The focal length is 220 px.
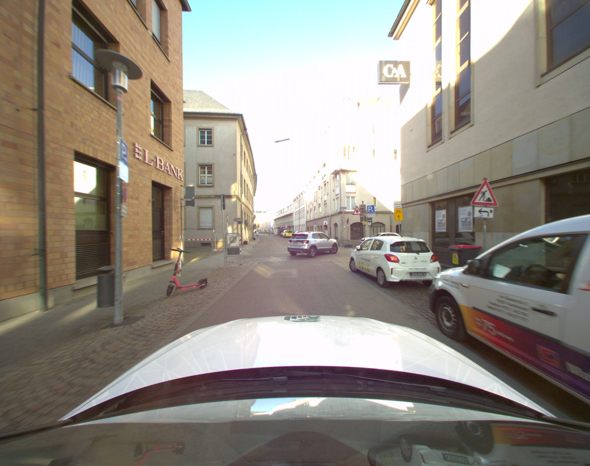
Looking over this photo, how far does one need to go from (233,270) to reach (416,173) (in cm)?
939

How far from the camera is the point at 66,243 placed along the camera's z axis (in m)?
5.02

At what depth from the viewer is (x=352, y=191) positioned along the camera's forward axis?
2360 centimetres

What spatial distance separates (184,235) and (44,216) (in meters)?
6.45

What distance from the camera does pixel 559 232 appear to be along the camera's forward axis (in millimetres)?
2029

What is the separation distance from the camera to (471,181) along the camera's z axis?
23.5 feet

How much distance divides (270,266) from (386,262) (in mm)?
5308

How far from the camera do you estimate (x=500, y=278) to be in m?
2.54

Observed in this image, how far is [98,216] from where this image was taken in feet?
22.1

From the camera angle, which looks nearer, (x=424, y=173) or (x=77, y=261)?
(x=77, y=261)

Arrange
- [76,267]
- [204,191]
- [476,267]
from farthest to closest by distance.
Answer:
[204,191]
[76,267]
[476,267]

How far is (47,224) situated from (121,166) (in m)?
2.10

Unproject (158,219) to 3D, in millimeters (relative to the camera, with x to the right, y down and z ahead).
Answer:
(-5943, -504, 9361)

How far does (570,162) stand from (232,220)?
21618 mm

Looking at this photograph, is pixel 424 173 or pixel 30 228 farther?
pixel 424 173

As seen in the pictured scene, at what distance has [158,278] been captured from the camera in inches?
303

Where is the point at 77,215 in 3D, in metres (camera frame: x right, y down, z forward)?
(-5.31, -0.39, 5.28)

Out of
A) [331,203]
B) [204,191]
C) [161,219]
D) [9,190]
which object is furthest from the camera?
[331,203]

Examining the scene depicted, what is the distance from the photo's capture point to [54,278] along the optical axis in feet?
15.7

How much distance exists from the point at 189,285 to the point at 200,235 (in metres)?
17.4

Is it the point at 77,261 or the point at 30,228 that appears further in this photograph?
the point at 77,261

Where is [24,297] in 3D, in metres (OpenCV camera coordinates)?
(-5.28, 1.25, 4.25)

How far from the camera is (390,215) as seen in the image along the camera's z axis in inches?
931
